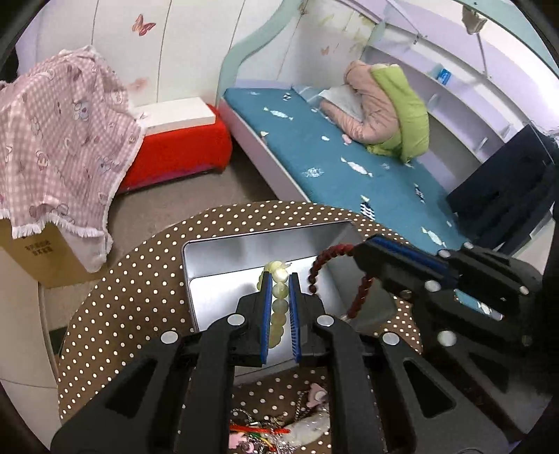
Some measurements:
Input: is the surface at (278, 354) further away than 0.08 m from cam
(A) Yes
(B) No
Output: (A) Yes
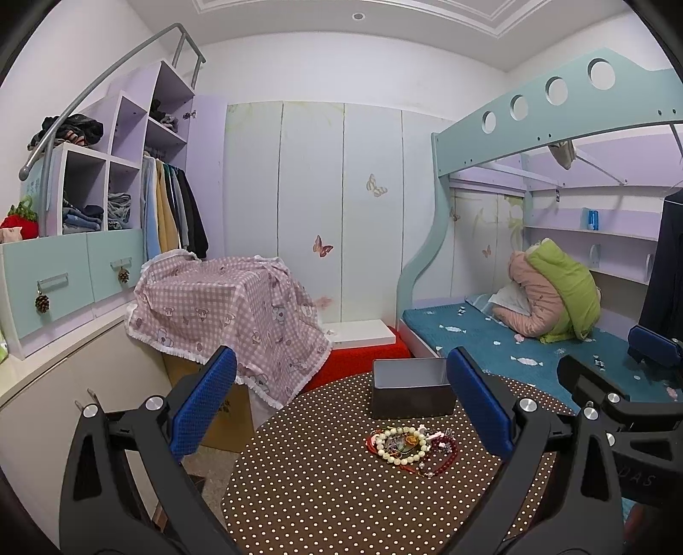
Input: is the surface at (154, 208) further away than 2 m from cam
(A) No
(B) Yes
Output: (A) No
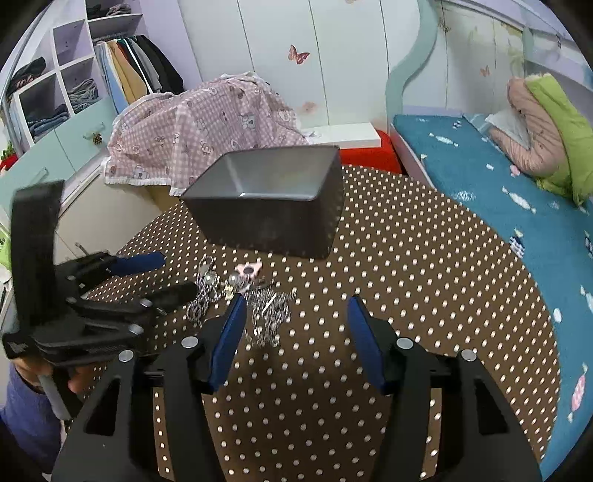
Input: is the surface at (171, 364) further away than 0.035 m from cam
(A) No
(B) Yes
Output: (B) Yes
